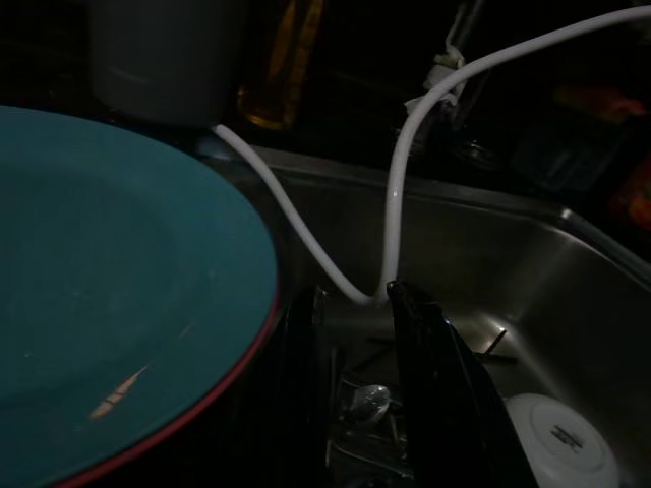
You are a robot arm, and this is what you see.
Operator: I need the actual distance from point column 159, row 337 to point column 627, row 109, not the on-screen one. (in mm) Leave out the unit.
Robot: 607
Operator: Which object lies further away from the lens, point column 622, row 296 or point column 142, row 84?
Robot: point column 622, row 296
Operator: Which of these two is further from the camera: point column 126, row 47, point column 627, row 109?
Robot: point column 627, row 109
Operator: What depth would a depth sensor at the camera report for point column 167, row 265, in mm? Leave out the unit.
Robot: 192
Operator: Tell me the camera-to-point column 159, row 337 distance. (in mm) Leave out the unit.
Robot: 154
